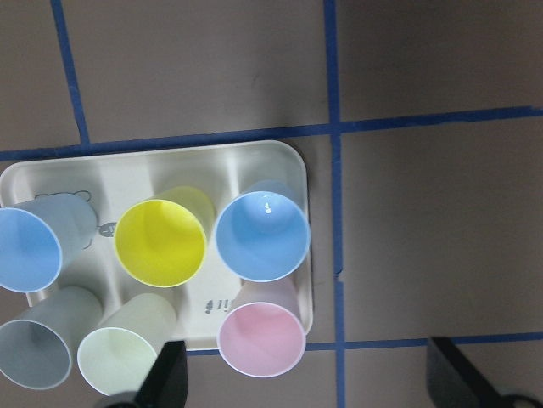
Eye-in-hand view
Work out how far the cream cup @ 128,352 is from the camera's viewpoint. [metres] 0.368 metres
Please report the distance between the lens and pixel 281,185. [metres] 0.356 metres
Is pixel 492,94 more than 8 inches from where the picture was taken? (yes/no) yes
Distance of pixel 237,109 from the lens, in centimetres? 36.7 centimetres
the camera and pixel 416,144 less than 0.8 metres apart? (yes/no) yes
